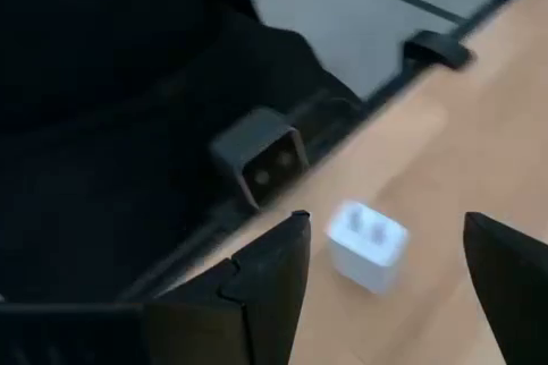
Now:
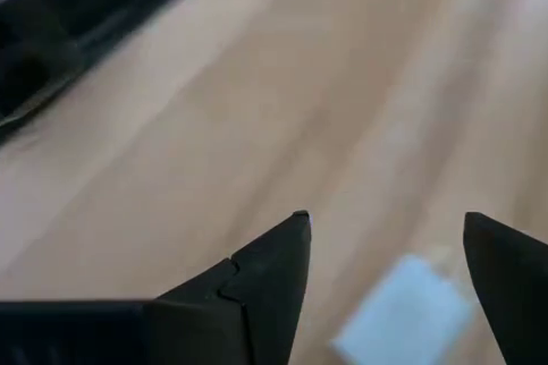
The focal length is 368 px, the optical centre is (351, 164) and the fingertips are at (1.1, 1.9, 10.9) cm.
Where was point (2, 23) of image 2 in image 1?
[275, 149]
